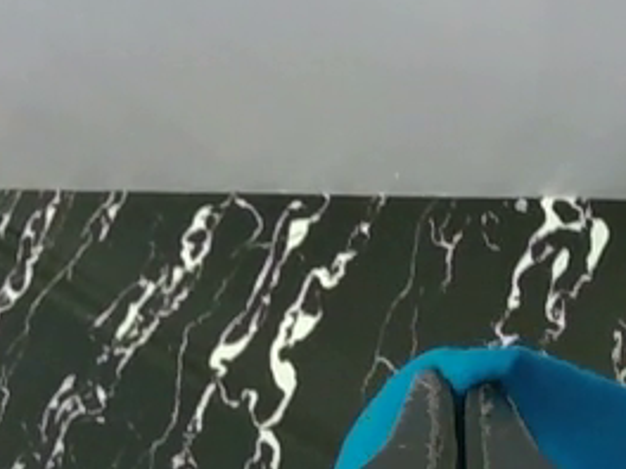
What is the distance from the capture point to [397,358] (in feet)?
1.41

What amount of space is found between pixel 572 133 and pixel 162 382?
0.27m

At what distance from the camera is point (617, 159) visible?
37.7 cm

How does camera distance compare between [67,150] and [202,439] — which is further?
[67,150]

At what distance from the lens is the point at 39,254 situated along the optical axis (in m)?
0.66

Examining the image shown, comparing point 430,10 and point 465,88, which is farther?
point 465,88

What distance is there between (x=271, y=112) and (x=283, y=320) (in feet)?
0.35

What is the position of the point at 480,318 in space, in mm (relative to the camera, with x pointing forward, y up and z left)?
(414, -38, -76)

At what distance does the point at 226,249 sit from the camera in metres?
0.55

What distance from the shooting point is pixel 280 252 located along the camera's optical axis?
51.7 cm

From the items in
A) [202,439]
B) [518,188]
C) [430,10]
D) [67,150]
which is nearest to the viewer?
[430,10]

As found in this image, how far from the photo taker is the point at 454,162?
434mm

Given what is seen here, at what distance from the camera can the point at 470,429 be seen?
0.12 meters

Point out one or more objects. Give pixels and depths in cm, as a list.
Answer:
- blue fabric (482, 370): 14.4 cm

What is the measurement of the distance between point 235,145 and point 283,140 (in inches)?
1.51

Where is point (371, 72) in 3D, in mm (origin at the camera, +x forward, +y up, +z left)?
(393, 68, -25)

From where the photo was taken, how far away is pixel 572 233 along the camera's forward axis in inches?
16.05

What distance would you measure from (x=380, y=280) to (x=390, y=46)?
13.3 cm
